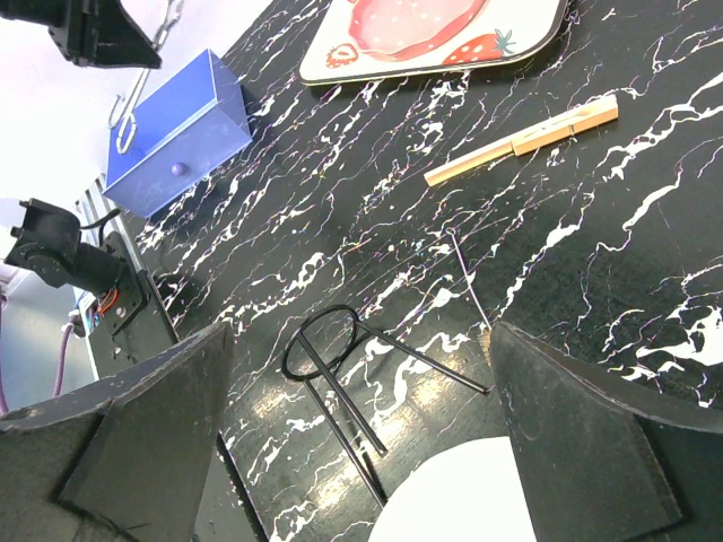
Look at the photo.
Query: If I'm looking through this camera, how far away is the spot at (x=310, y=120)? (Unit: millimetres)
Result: About 594 mm from the camera.
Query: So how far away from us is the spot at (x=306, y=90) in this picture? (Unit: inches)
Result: Roughly 24.7 in.
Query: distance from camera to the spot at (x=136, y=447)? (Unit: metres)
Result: Roughly 0.086 m from the viewpoint.
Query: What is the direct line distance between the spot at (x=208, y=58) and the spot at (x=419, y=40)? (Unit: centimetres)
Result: My estimate is 34.9 cm.
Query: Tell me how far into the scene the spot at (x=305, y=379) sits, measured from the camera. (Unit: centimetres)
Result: Maybe 39.0 cm.
